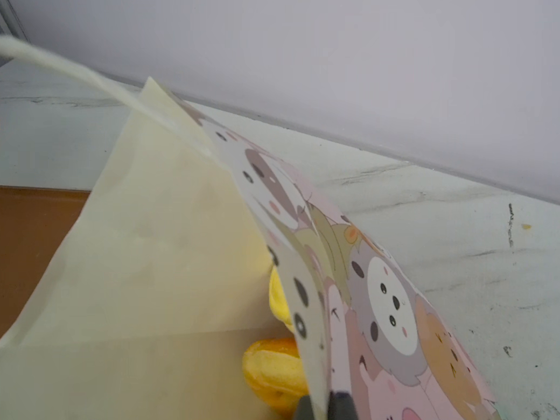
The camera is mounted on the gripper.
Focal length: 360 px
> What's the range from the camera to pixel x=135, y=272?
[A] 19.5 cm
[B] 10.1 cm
[A]
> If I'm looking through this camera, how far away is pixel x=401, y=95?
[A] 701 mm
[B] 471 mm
[B]
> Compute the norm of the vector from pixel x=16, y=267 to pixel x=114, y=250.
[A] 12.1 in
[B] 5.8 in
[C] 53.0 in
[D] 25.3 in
[A]
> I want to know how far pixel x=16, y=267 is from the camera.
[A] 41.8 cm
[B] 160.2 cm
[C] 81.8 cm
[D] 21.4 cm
[A]
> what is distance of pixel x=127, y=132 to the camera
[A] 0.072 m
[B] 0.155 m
[B]
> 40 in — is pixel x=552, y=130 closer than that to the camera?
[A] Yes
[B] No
[A]
